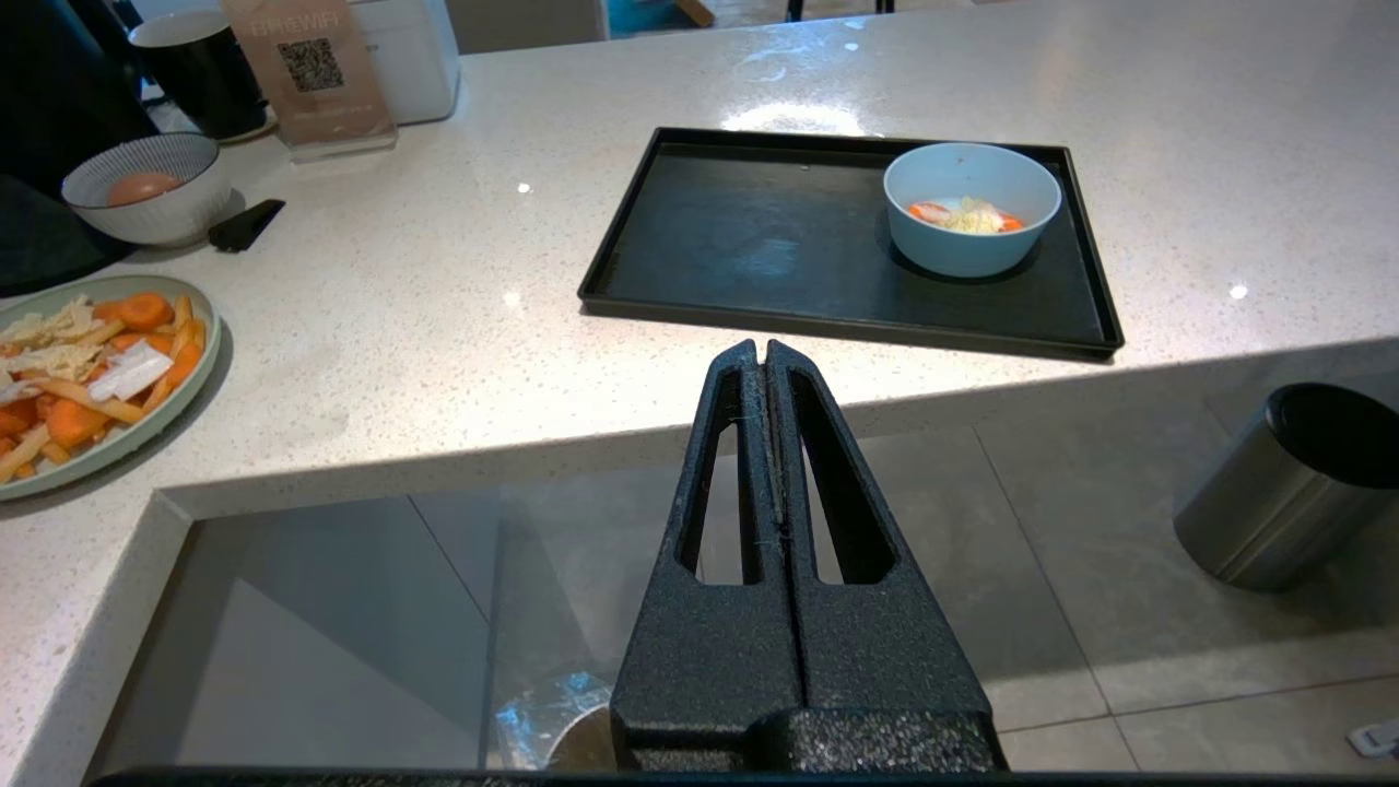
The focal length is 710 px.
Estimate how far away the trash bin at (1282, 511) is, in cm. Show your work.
Real span ≈ 35.0 cm
Endpoints: (1228, 581), (1371, 399)
Apparent span = sqrt((1371 - 1228)^2 + (581 - 399)^2) = 231 px
Distance from the camera = focal length * real span / apparent span = 710 * 35.0 / 231 = 107.6 cm
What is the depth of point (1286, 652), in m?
1.092
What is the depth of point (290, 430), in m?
0.421
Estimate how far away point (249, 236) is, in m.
0.550
